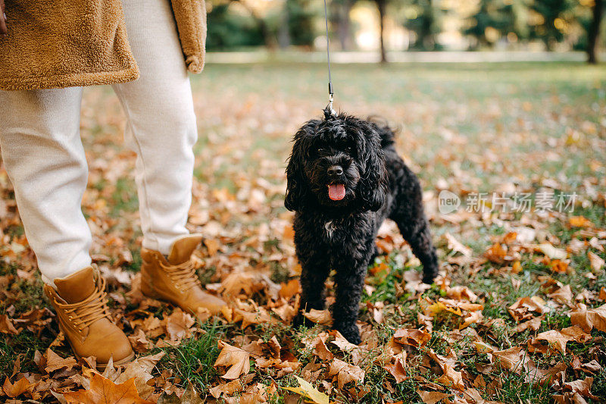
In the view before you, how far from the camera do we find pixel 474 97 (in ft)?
32.0

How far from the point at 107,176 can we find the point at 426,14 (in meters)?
41.2

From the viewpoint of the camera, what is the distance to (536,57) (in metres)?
25.2

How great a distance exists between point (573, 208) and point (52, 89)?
428 centimetres

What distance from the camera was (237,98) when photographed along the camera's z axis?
33.3ft

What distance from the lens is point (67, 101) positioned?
183 cm

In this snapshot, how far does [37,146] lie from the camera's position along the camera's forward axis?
179cm

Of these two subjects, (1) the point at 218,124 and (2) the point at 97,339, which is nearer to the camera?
(2) the point at 97,339

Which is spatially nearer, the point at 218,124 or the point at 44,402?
the point at 44,402

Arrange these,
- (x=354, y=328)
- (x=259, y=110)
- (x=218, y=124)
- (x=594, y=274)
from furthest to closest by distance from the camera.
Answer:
(x=259, y=110)
(x=218, y=124)
(x=594, y=274)
(x=354, y=328)

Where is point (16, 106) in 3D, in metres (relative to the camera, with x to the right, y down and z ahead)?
(-1.28, -0.43, 1.71)

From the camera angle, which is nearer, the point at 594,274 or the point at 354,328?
the point at 354,328

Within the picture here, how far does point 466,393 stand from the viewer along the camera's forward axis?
1.88 meters

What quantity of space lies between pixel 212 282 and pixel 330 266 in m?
1.04

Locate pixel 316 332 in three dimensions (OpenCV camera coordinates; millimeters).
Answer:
(77, 753, 2223)

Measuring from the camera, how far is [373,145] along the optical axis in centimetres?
220

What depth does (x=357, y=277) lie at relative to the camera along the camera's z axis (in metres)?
2.27

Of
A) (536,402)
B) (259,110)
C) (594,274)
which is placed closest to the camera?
(536,402)

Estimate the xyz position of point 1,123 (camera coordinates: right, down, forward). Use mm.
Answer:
(-1359, -352, 1735)

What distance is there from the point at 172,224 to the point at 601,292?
2.77 m

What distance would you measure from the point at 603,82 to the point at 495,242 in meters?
10.3

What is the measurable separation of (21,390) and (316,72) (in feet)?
53.8

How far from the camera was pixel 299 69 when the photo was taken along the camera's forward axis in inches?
715
